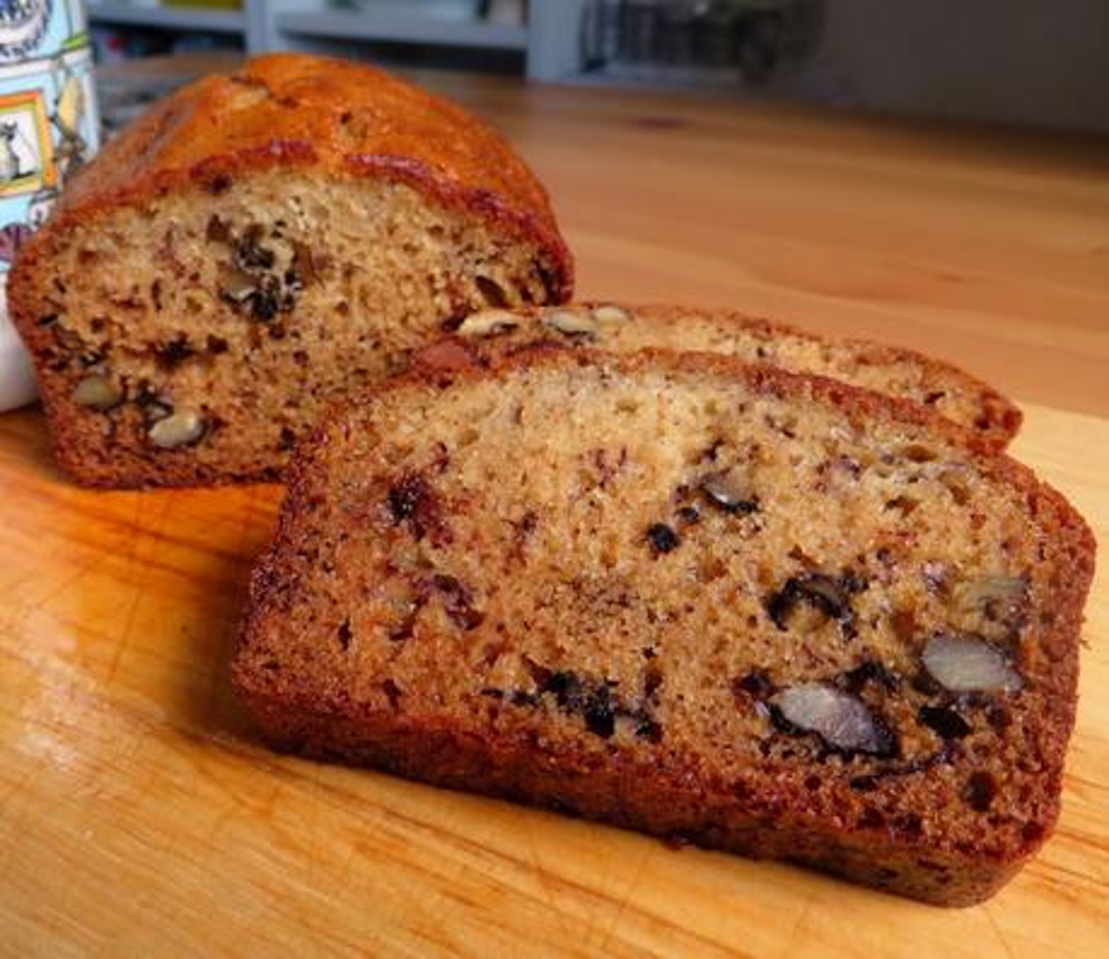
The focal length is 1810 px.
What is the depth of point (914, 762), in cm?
21.5
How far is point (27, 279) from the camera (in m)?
0.275
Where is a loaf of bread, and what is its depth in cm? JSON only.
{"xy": [682, 612], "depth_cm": 23.0}
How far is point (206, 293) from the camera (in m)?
0.279
